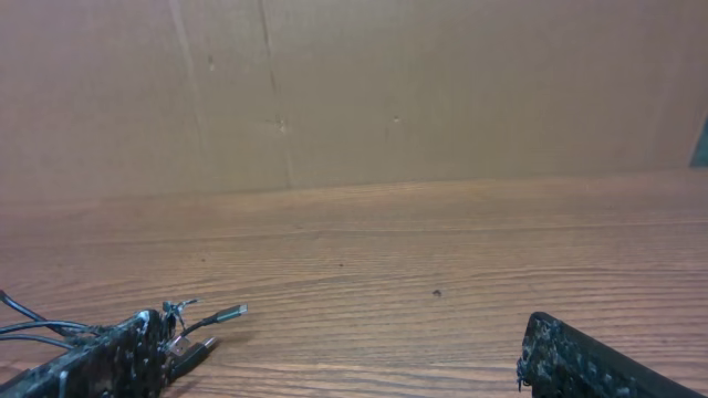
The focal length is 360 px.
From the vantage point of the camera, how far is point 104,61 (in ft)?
1.921

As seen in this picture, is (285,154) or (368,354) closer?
(368,354)

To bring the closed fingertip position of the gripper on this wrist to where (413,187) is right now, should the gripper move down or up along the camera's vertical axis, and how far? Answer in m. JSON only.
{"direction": "up", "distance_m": 0.052}

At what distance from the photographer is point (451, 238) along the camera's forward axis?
45.8 cm

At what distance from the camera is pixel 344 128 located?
60.0 centimetres

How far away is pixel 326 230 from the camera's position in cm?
50.6

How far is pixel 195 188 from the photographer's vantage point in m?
0.674

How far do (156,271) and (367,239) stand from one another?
0.273 m

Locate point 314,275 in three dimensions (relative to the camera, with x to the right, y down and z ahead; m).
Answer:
(-0.042, 0.090, 0.414)

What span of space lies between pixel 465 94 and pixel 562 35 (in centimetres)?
15.3

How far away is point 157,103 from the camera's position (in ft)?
1.998

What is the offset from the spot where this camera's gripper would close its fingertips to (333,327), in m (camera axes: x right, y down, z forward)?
(-0.017, 0.089, 0.245)

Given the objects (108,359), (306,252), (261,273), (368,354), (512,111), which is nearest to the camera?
(108,359)

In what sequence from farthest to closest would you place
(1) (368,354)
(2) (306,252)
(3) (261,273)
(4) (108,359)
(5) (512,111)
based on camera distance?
(5) (512,111) > (2) (306,252) > (3) (261,273) > (1) (368,354) > (4) (108,359)

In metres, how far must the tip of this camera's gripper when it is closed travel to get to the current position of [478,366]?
0.240

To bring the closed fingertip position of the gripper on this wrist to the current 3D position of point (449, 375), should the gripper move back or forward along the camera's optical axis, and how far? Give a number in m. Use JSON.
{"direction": "forward", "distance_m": 0.187}

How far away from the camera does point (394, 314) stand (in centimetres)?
34.7

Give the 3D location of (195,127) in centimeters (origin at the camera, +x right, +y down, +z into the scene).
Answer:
(-27.1, -12.1, 62.2)

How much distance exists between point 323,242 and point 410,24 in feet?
1.115

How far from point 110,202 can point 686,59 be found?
0.977 meters

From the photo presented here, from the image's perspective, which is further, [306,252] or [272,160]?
[272,160]

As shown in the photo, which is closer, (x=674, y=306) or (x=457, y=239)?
(x=674, y=306)

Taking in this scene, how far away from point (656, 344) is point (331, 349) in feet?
0.875

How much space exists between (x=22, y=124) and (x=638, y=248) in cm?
97.4

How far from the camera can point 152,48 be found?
22.44 inches

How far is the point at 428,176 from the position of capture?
623 millimetres

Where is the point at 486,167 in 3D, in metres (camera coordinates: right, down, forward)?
(0.229, -0.051, 0.607)
